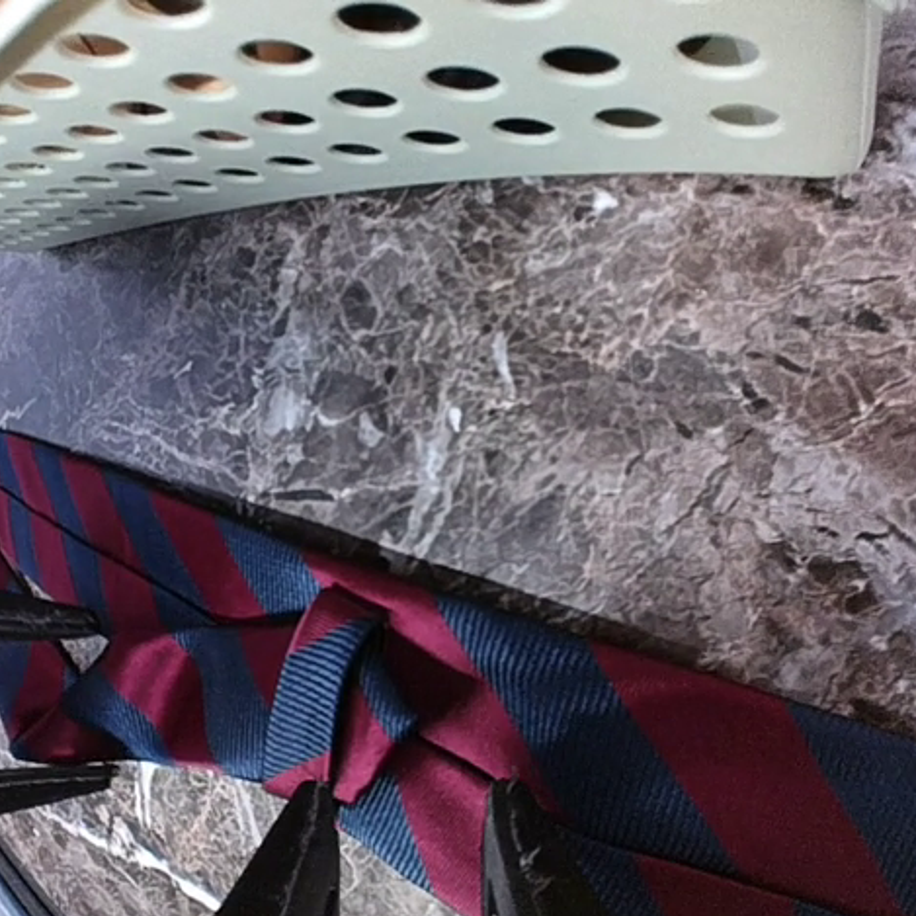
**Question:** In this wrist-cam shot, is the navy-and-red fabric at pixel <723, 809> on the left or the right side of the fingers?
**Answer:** right

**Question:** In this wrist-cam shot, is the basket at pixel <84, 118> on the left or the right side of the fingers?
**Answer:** left

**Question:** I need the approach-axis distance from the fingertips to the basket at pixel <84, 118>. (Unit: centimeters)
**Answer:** 3.4 cm

